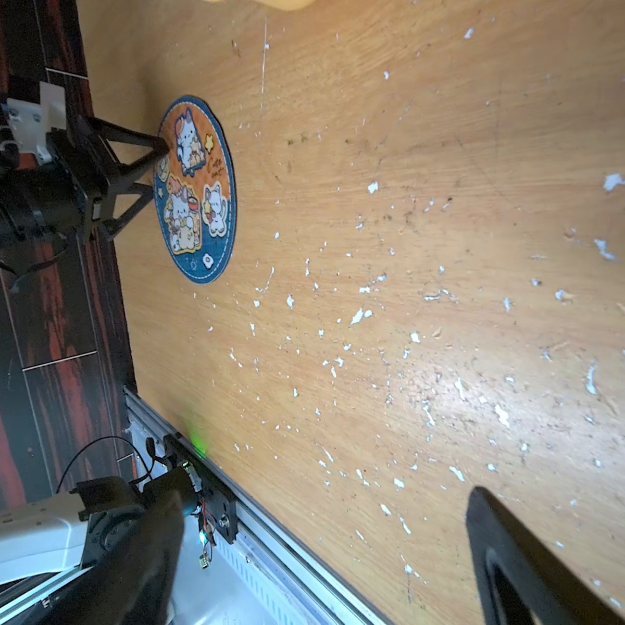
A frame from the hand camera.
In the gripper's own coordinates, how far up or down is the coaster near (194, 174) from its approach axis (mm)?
up 44 millimeters

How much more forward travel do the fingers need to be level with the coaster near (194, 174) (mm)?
about 317 millimeters

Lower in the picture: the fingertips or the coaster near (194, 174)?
the fingertips

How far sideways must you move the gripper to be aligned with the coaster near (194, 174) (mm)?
left 125 millimeters

